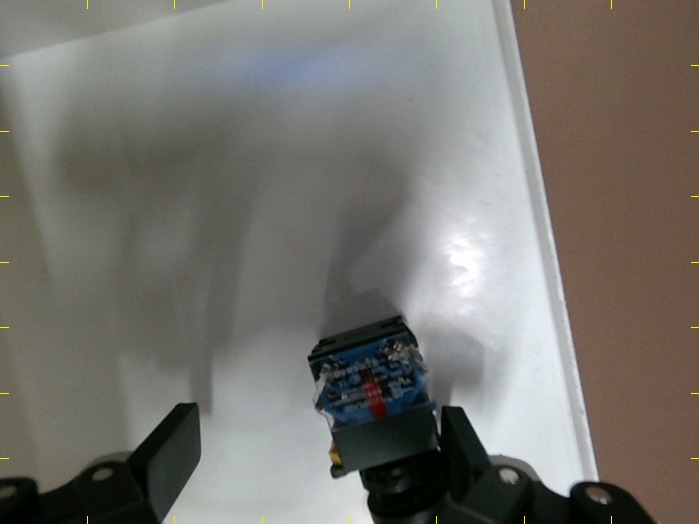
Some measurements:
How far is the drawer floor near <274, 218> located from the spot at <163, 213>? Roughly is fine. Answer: 45 millimetres
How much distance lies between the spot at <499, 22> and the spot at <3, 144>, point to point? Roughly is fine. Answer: 197 millimetres
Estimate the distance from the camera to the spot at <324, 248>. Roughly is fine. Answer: 164 millimetres
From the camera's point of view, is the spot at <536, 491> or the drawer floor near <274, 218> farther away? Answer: The drawer floor near <274, 218>
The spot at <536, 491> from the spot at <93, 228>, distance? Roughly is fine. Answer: 177 millimetres
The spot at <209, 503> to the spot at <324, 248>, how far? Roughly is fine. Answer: 117 millimetres
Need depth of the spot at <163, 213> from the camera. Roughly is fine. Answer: 166 millimetres
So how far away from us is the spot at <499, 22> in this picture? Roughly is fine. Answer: 154 millimetres
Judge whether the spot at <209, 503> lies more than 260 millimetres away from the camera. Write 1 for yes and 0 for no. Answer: 0
